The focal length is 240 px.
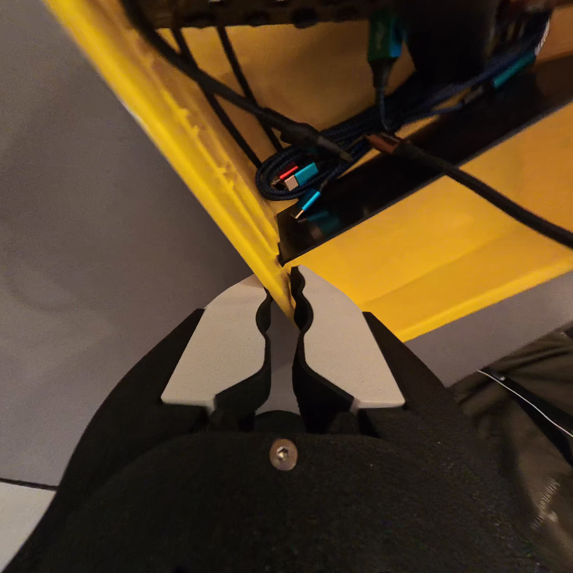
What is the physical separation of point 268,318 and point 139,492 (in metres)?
0.069

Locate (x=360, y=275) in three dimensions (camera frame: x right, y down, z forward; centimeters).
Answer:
(7.1, -1.0, 23.0)

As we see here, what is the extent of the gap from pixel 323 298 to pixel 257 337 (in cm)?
3.5

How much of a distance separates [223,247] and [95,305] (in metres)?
0.132

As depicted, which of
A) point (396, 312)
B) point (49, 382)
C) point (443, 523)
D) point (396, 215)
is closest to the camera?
point (443, 523)

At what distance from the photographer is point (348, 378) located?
0.069 m

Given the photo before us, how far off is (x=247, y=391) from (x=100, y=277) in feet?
0.673

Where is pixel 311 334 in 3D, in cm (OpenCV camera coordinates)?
(0.9, 1.7, 8.4)

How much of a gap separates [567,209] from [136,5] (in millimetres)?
277

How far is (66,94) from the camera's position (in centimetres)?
14.0

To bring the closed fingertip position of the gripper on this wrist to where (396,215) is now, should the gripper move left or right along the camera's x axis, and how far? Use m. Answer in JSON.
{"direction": "right", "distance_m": 0.094}

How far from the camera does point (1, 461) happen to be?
33.5 cm

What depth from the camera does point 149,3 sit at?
3.02 inches

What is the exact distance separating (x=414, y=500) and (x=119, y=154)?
0.713 feet

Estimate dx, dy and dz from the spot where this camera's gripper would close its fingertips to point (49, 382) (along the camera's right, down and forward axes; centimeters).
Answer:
(-26.0, 11.5, 12.1)

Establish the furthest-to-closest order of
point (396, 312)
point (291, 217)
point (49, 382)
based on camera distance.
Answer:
1. point (49, 382)
2. point (396, 312)
3. point (291, 217)

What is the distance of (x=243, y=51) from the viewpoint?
0.448 ft

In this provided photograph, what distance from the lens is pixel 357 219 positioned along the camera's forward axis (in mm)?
128

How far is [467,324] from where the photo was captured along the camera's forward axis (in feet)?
0.967

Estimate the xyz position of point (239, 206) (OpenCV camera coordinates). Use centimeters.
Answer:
(-2.2, -3.7, 11.1)

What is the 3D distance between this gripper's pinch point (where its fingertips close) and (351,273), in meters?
0.104

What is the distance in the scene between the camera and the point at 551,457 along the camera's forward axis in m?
0.304

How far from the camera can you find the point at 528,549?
0.270 m

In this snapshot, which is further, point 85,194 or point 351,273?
point 351,273

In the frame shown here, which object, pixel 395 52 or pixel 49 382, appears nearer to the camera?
pixel 395 52

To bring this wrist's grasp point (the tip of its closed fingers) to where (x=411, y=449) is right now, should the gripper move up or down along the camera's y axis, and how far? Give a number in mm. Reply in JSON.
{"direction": "down", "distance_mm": 45}
